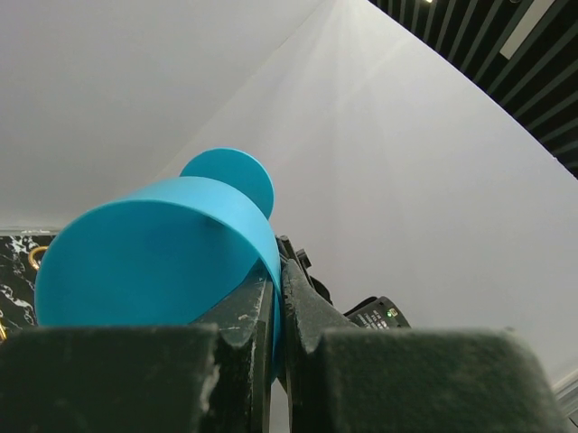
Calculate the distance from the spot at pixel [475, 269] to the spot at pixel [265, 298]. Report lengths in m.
0.789 m
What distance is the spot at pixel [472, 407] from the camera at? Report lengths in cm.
2.9 cm
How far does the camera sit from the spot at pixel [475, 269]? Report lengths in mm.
758 mm
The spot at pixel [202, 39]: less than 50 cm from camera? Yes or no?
no
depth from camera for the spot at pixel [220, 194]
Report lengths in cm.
13.8 cm
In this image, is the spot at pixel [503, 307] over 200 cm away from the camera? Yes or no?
no
